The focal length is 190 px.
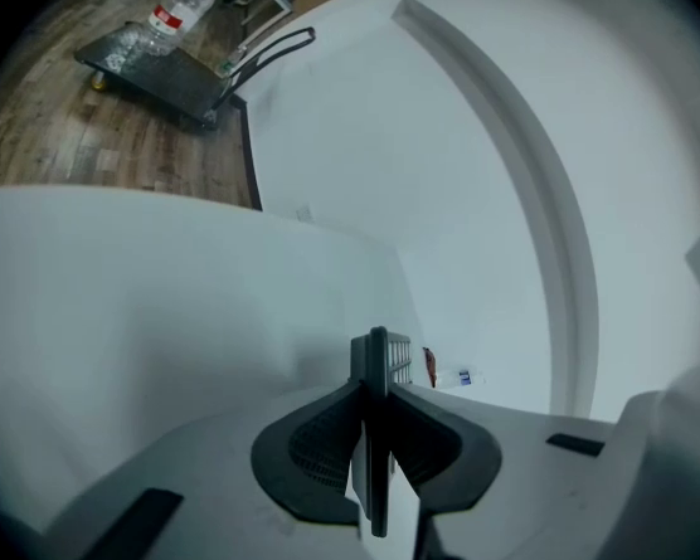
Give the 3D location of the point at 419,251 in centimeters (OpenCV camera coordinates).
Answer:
(26.7, -11.4, 69.9)

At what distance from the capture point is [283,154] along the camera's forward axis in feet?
2.967

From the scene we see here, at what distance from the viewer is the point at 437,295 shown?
68.6 cm

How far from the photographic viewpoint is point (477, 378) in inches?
24.92

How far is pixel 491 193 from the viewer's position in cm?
56.4

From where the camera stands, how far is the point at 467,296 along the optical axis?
638 millimetres

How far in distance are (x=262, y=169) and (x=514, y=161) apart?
1.216 m

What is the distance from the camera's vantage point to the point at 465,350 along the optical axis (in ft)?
2.143

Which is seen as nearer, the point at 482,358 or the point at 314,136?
the point at 482,358

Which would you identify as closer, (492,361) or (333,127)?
(492,361)

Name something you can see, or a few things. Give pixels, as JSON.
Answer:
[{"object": "calculator", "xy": [397, 351]}]

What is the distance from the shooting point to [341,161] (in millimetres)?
784

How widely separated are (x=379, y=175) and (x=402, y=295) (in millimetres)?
499

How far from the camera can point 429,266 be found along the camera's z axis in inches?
27.10

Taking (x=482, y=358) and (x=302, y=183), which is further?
(x=302, y=183)

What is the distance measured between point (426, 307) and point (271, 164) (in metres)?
1.082

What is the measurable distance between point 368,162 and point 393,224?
0.294 meters

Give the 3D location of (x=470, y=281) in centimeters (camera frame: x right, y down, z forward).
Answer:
(44.7, 0.0, 63.0)
